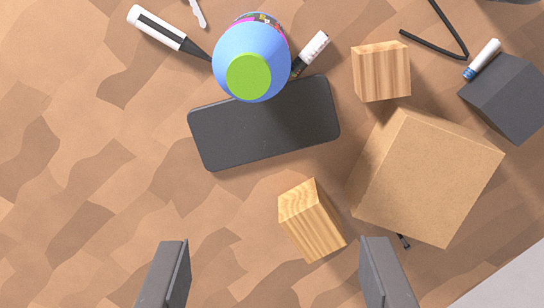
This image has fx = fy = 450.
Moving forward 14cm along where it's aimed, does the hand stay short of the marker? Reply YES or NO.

YES.

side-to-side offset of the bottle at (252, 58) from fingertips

Left 1.2cm.

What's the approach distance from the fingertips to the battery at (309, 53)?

32.2cm.

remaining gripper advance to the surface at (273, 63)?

20.0cm.

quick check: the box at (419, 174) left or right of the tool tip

Right.

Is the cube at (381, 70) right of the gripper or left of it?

Right.

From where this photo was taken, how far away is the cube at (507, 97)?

40.8cm.

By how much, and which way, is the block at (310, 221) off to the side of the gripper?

Right 4.0cm.

